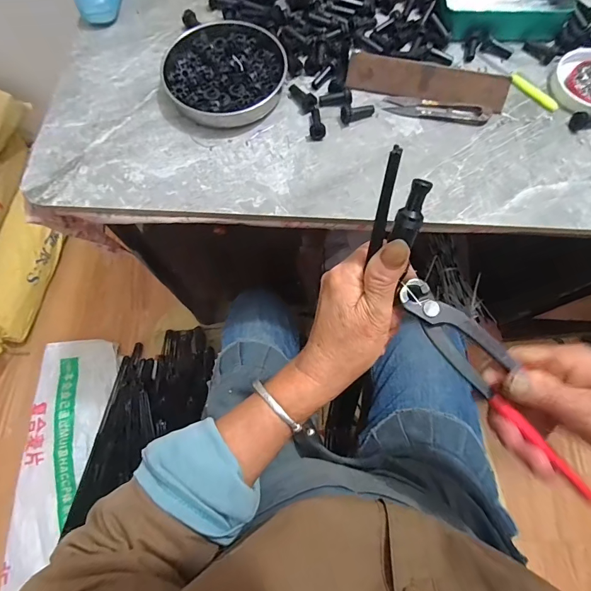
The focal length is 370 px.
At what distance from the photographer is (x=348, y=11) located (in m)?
0.47

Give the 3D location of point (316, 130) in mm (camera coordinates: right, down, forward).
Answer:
(23, -183, 406)

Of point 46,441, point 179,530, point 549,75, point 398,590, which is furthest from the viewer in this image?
point 46,441

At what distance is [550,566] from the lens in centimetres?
96.4

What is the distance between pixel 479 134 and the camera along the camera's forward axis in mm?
419

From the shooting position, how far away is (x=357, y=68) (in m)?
0.43

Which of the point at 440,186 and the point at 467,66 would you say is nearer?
the point at 440,186

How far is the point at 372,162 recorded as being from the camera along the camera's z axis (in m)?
0.40

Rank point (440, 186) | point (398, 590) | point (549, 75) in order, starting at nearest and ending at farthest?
point (398, 590)
point (440, 186)
point (549, 75)

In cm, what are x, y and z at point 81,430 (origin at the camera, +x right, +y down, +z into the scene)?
(-61.1, 38.4, 104.2)

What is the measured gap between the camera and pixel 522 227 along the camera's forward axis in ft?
1.25

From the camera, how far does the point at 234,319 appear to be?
1.954ft

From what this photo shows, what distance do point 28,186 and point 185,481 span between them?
14.16 inches

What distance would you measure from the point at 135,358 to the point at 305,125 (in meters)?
0.91

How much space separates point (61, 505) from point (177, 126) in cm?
106.0

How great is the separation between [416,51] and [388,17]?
0.236 feet

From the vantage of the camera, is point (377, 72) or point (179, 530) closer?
point (179, 530)

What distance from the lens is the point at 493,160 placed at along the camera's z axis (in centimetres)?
40.8

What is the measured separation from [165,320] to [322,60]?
905 millimetres

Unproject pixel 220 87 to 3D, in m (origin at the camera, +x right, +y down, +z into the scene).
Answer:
(-0.086, -0.239, 0.420)

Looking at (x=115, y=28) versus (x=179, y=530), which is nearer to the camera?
(x=179, y=530)

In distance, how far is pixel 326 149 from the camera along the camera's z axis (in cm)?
41.1

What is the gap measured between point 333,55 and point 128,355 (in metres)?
0.97
